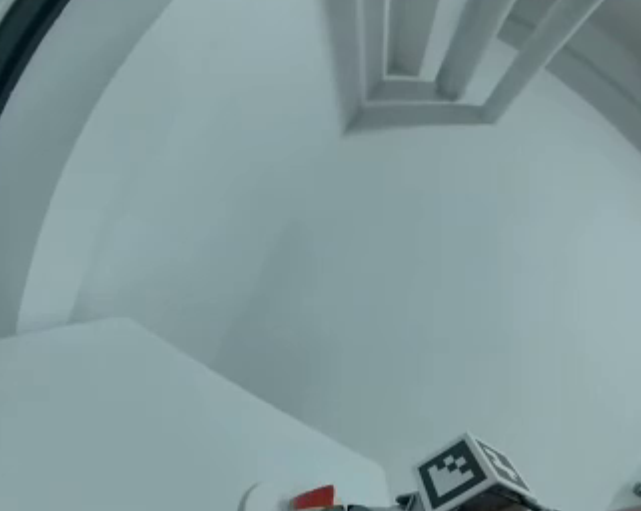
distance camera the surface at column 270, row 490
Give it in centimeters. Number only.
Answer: 29.0
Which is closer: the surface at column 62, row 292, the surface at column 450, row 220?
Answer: surface at column 62, row 292
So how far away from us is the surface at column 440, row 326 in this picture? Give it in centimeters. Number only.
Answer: 119.0
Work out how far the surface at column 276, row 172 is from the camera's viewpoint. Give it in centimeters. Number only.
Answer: 99.6
